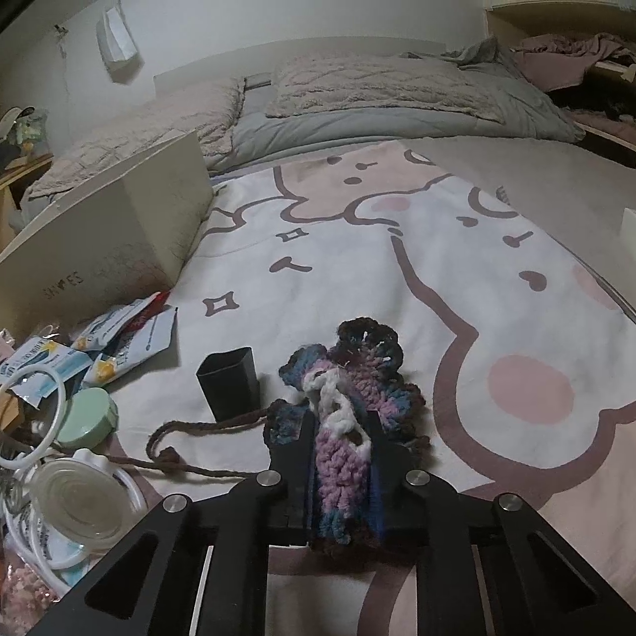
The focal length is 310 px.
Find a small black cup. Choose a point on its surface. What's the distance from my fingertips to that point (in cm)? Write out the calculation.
Where the fingertips would meet: pixel (343, 425), depth ≈ 12.9 cm
Small black cup: pixel (226, 375), depth ≈ 12.9 cm
Forward = object depth − fingertip depth = 12.9 − 12.9 = 0.0 cm
Right of the fingertips ≈ -5.2 cm
Down from the fingertips ≈ -2.1 cm
Total distance = √(forward² + right² + down²) = √(0.0² + (-5.2)² + (-2.1)²) = 5.6 cm
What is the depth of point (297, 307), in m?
0.196
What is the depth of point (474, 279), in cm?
19.3
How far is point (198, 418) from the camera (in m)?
0.143
